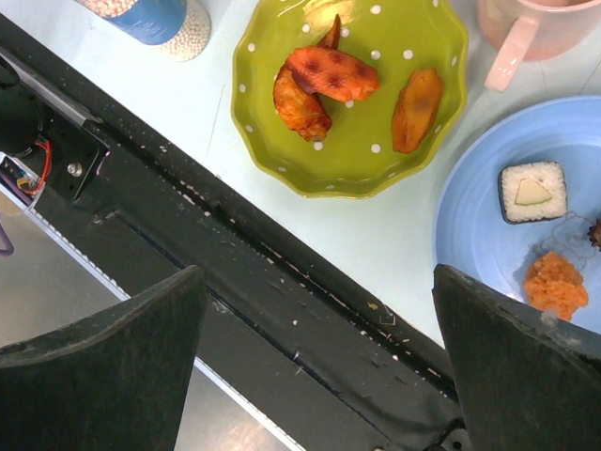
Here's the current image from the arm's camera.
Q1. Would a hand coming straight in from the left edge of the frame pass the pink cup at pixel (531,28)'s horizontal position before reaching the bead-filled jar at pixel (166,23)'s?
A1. no

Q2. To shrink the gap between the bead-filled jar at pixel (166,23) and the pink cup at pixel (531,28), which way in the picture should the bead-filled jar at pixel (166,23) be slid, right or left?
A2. right

